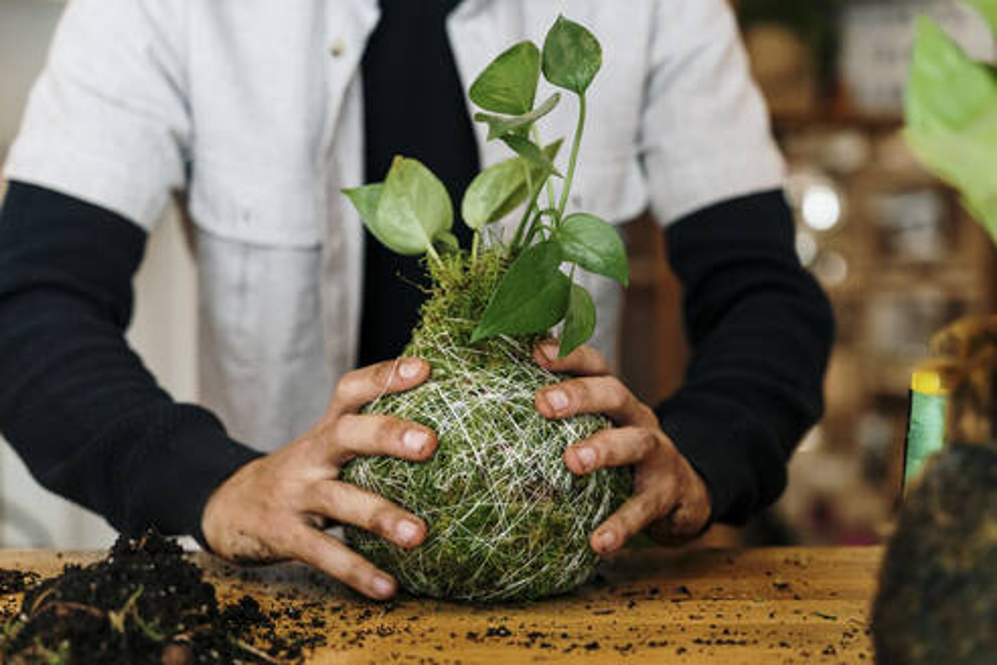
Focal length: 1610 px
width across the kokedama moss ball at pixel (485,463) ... 16.1 cm
